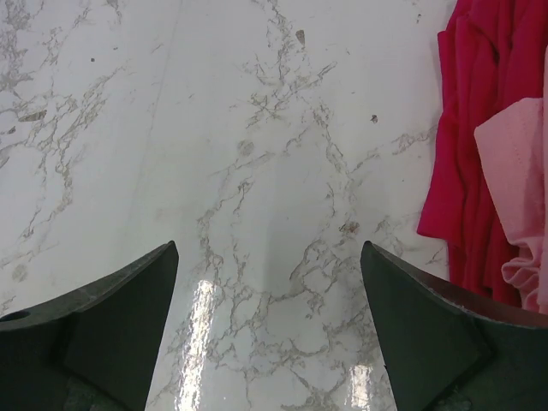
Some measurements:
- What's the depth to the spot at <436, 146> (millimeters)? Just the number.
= 221
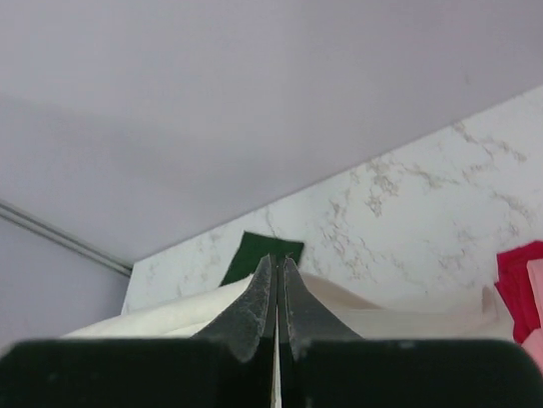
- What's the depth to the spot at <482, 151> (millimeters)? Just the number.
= 623
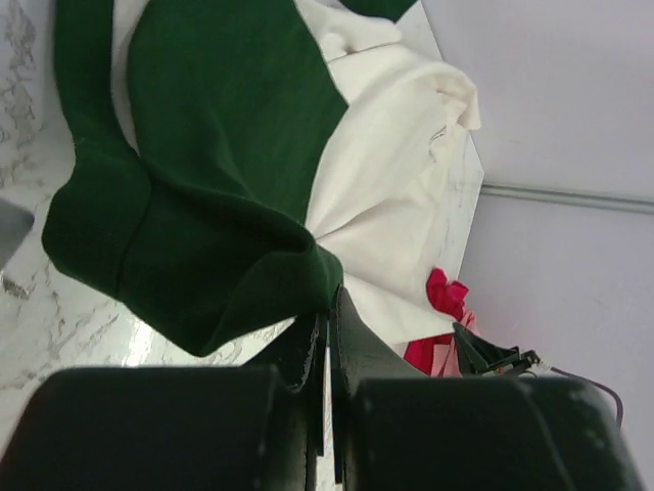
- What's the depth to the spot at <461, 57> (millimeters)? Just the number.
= 574
